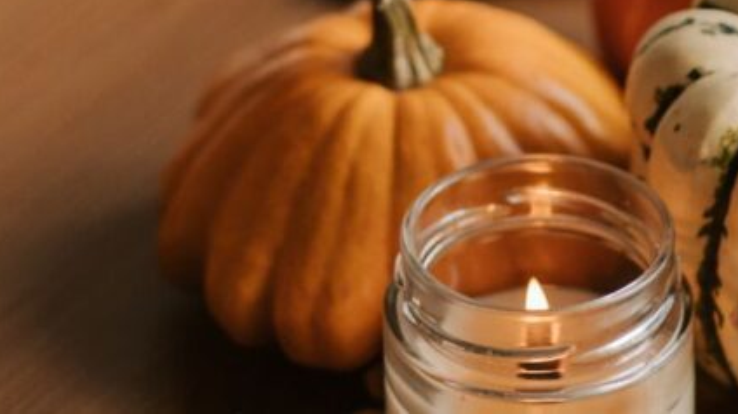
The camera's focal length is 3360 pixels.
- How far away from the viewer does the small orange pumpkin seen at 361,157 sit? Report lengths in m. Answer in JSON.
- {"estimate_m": 0.565}
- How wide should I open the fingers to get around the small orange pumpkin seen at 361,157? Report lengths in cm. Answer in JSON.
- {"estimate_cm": 7.7}
